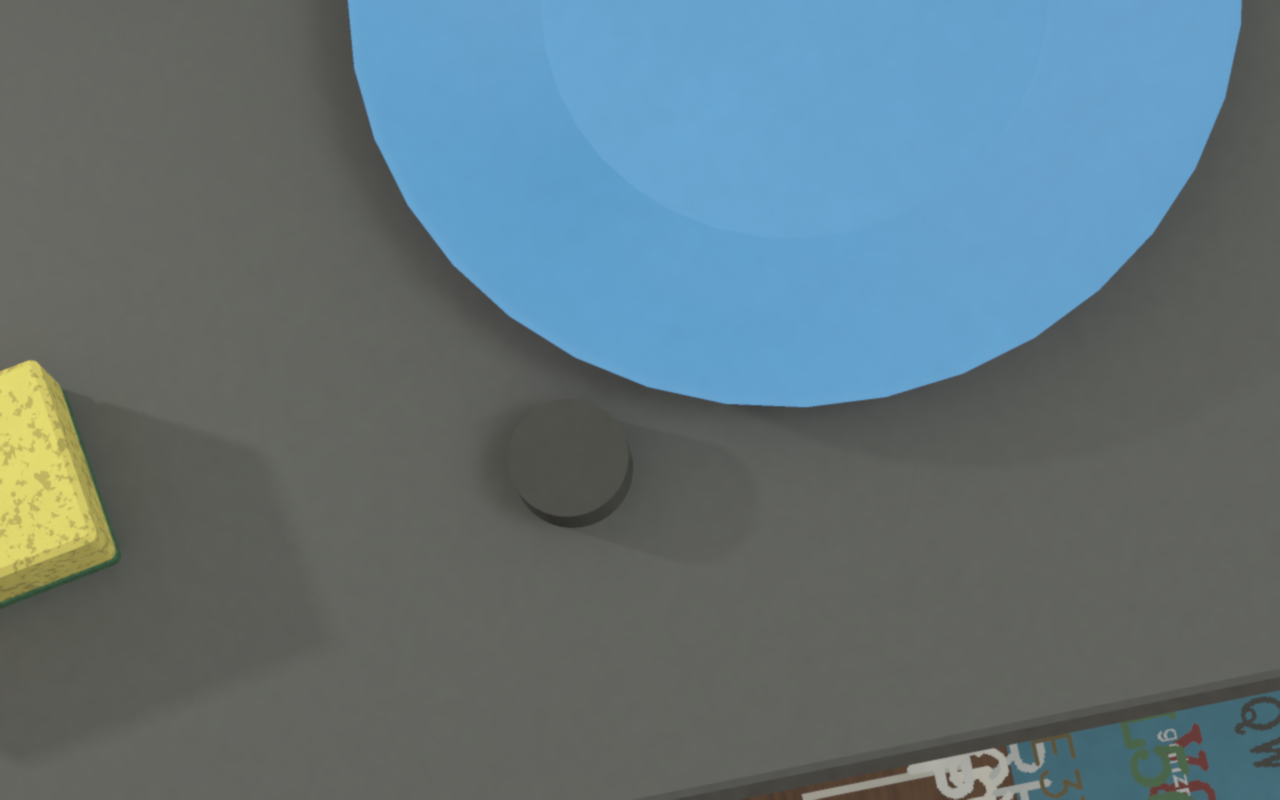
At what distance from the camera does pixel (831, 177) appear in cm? 101.2 cm
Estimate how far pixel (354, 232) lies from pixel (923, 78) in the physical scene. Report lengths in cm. 17.3 cm
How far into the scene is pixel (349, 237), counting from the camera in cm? 102.5 cm
